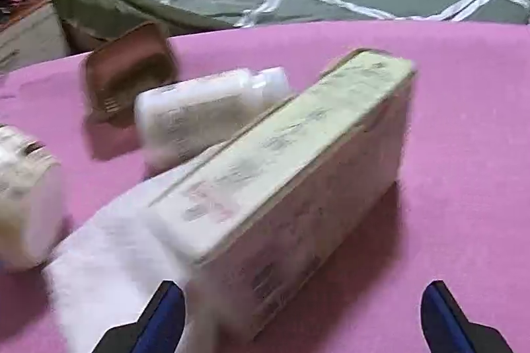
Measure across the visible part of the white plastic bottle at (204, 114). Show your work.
Actual span ≈ 8.5 cm
Edge pixels: (139, 135), (290, 89)
Span in the image = √((290 − 139)² + (135 − 89)²) = 158 px
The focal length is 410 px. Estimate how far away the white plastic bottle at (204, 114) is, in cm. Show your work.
Depth = focal length × actual span ÷ span in the image = 410 × 8.5 ÷ 158 = 22.1 cm
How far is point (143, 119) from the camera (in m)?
0.203
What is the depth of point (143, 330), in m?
0.089
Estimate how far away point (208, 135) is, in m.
0.210
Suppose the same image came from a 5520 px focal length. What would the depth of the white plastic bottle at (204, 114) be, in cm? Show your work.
Depth = focal length × actual span ÷ span in the image = 5520 × 8.5 ÷ 158 = 297.0 cm
